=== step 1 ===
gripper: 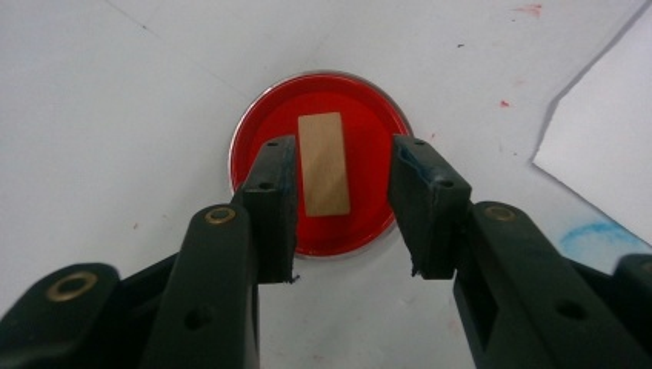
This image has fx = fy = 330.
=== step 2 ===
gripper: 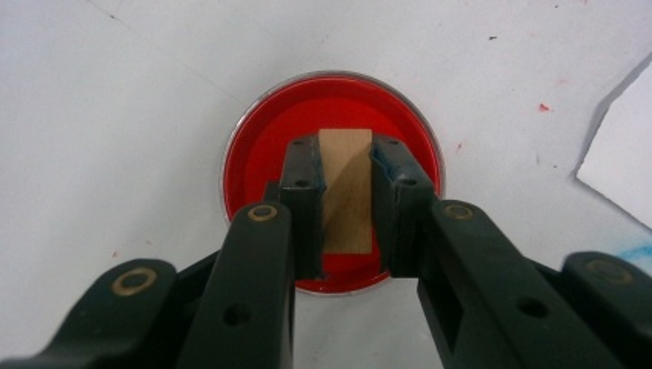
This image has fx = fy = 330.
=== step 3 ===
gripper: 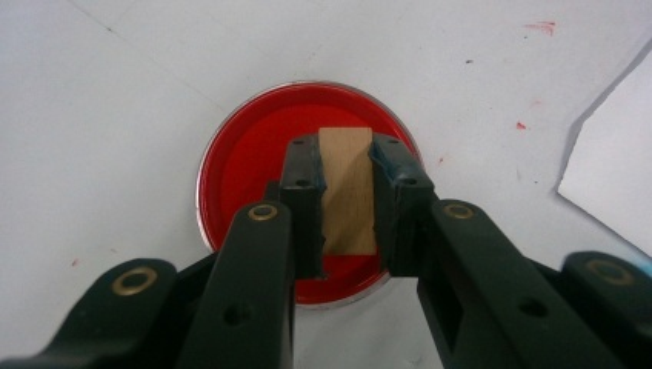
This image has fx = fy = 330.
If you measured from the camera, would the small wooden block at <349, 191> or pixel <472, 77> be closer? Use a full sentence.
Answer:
In this photo, of the small wooden block at <349, 191> and pixel <472, 77>, the one closer to the camera is the small wooden block at <349, 191>.
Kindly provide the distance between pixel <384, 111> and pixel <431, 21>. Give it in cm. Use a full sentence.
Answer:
The estimated distance from pixel <431, 21> to pixel <384, 111> is 5.0cm.
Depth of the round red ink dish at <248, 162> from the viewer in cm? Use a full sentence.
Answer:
The round red ink dish at <248, 162> is at a depth of 11.7cm.
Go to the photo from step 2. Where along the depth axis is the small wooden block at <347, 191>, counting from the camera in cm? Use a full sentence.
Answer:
The image puts the small wooden block at <347, 191> at a depth of 10.1cm.
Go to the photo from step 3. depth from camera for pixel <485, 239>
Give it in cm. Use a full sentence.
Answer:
Pixel <485, 239> appears at a camera distance of 6.8cm.
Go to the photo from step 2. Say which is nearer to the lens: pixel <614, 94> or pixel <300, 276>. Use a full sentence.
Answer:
Of the two, pixel <614, 94> and pixel <300, 276>, the one nearest the camera is pixel <300, 276>.
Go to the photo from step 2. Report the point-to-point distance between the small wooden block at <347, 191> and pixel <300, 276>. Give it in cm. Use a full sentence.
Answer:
As the crow flies, the small wooden block at <347, 191> to pixel <300, 276> is 3.0cm.
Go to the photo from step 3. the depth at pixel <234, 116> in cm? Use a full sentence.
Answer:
The camera depth at pixel <234, 116> is 11.6cm.
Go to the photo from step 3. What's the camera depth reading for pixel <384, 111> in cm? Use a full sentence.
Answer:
From where the picture was taken, pixel <384, 111> is about 11.7cm away.
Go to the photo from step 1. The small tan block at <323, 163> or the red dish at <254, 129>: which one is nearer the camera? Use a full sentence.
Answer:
Of the small tan block at <323, 163> and the red dish at <254, 129>, the lower depth value goes to the small tan block.
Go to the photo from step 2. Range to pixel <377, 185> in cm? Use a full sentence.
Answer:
Pixel <377, 185> is at a depth of 9.4cm.
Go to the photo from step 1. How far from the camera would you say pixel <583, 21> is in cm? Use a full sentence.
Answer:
Pixel <583, 21> lies at roughly 14.3cm from the camera.
